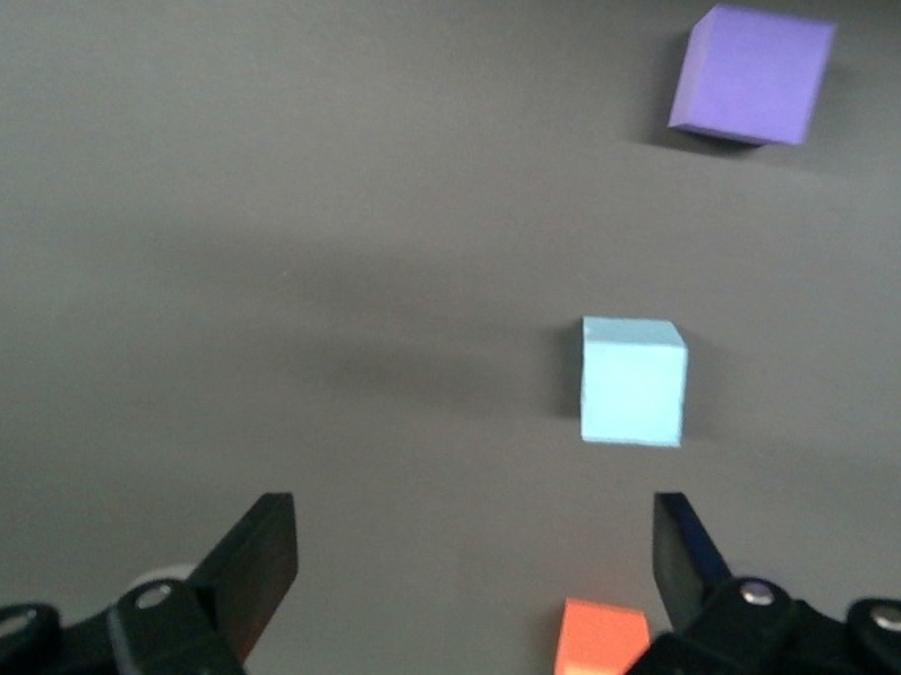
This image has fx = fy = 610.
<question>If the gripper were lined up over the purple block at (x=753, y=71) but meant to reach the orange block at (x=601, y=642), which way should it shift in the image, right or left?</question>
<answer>left</answer>
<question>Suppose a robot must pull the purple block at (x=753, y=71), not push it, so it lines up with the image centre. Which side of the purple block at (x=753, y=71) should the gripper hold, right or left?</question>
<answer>left</answer>
